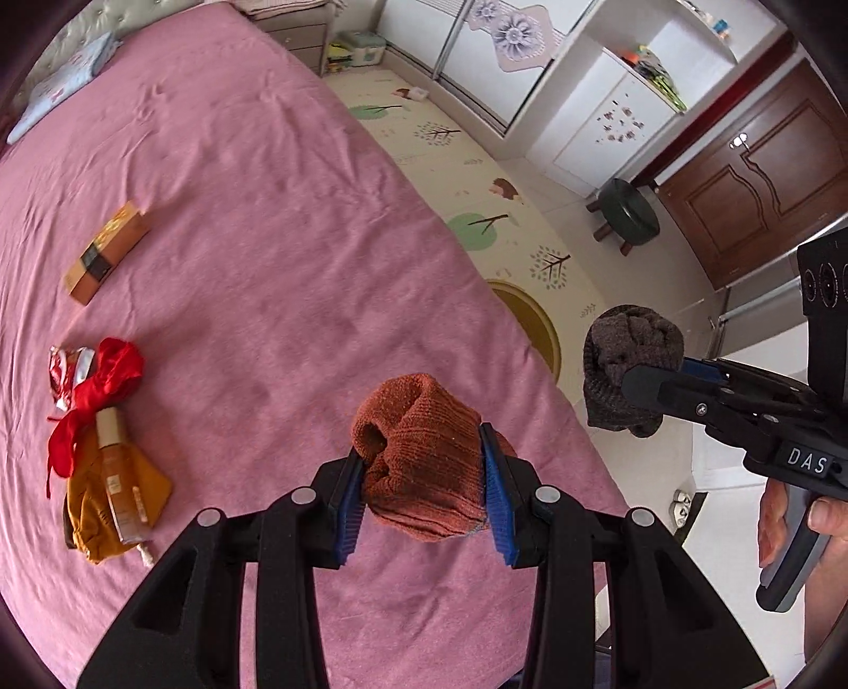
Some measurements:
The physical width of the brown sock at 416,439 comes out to 37mm.
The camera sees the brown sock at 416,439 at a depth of 93mm.
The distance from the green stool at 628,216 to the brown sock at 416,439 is 1490mm.
